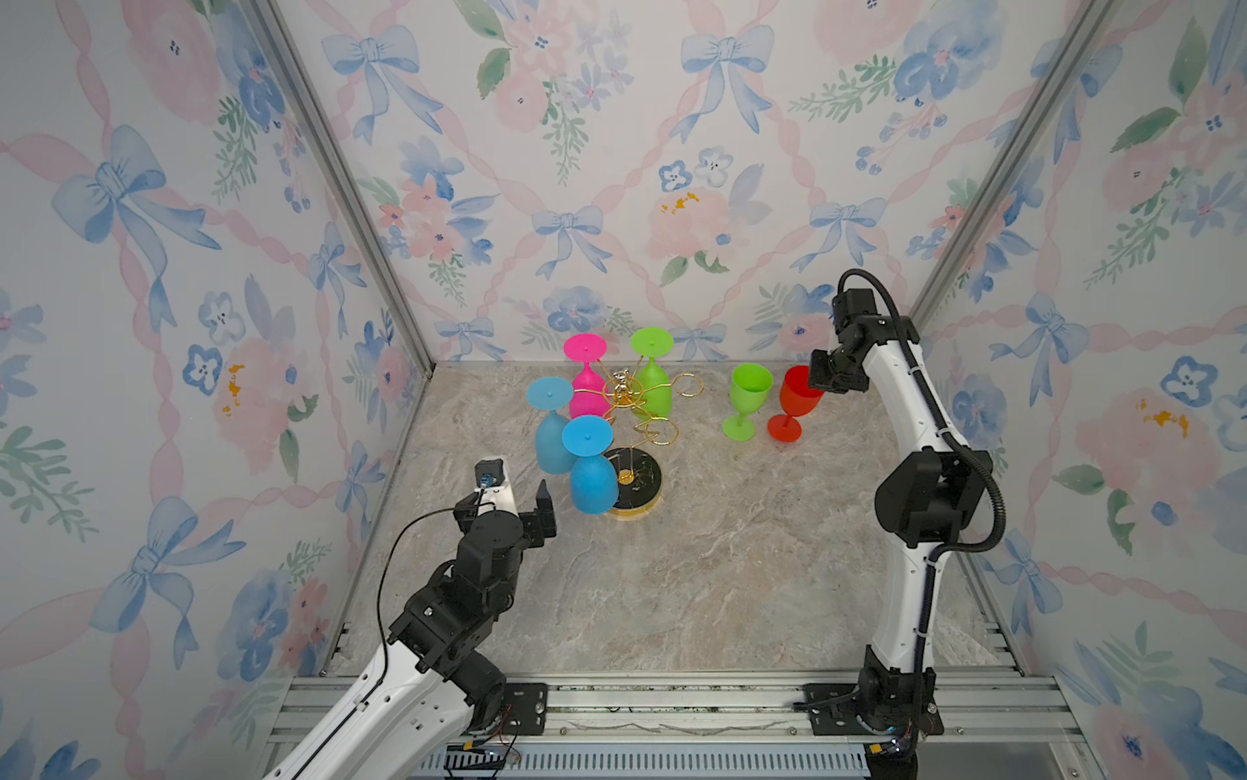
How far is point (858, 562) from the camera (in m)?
0.914
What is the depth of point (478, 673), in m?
0.666
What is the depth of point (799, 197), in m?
0.939
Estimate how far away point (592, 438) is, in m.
0.717
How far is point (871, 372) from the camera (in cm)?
69.0
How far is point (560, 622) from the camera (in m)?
0.842
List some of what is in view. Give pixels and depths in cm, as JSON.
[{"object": "aluminium base rail", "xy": [686, 724], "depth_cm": 74.7}, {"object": "teal blue wine glass", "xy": [551, 394], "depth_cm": 77.3}, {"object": "pink wine glass", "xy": [590, 395], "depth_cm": 77.5}]
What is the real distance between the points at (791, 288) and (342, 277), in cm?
93.1
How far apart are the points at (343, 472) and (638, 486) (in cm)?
57.0
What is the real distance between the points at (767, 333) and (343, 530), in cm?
102.1
